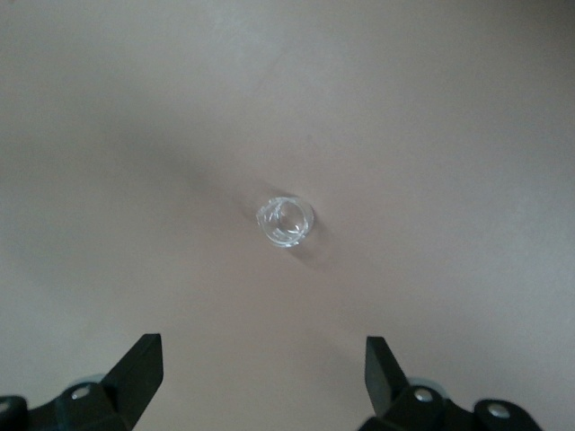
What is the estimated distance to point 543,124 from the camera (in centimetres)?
33.0

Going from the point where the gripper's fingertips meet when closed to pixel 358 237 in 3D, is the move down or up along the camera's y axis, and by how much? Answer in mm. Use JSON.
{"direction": "up", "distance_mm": 38}

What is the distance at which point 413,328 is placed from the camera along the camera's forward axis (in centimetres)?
37.3

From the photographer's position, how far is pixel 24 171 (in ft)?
1.50

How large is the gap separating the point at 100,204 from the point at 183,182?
0.12 meters

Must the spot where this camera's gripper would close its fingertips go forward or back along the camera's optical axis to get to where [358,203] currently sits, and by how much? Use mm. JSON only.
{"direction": "forward", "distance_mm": 209}

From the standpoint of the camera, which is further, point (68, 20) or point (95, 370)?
point (95, 370)

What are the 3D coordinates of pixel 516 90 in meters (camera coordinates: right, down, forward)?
(0.218, -0.122, 0.332)

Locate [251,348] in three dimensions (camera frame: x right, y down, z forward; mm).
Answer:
(-46, 157, 414)

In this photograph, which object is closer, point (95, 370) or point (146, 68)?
point (146, 68)

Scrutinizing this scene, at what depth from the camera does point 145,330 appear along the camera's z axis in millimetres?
441

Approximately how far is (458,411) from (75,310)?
0.49 meters

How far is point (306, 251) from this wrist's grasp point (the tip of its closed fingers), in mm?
228

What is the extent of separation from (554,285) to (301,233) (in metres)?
0.26

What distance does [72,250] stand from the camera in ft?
1.48

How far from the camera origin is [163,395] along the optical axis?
44.5 centimetres

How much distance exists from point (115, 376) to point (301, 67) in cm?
34.0

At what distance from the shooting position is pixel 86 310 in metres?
0.46

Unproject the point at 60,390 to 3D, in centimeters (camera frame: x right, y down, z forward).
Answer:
(-31.9, 24.1, 47.9)

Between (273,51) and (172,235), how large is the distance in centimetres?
24.2

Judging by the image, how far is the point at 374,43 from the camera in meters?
0.35

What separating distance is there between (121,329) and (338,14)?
17.94 inches

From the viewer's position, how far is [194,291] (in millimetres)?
422

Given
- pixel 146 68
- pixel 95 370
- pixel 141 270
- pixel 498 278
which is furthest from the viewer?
pixel 95 370

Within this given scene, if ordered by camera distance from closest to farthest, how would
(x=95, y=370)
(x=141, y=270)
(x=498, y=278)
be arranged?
(x=498, y=278), (x=141, y=270), (x=95, y=370)

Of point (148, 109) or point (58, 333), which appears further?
point (58, 333)

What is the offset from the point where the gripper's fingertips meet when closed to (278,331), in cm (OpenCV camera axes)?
(-0.2, 7.4, 24.1)
